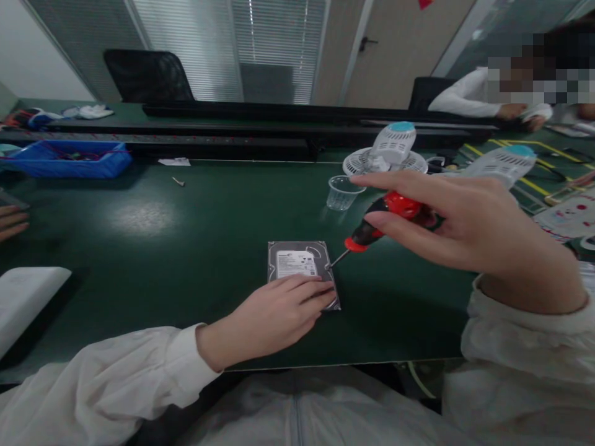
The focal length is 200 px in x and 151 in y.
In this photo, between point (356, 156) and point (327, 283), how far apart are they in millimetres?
481

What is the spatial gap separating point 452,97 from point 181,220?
1.309 m

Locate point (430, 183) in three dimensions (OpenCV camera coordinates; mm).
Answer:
(81, -32, 126)

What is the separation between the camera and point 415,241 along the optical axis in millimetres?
137

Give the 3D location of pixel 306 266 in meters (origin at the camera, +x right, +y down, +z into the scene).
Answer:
(0.014, 0.093, 0.303)

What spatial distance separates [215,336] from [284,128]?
2.300 feet

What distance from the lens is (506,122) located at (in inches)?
37.42

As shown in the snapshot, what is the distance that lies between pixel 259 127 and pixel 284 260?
1.878ft

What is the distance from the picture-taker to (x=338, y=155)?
62.2cm

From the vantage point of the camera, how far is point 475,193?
0.384 feet

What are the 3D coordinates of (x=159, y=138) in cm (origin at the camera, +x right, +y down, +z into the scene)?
(-37.7, -30.6, 53.4)

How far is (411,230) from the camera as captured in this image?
0.137m

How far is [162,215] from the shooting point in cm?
49.4

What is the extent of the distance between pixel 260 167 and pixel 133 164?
333 mm

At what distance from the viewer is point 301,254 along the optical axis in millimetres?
320

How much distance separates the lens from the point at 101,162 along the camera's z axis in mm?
433

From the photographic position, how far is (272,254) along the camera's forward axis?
1.039ft

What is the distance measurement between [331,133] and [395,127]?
0.698 ft
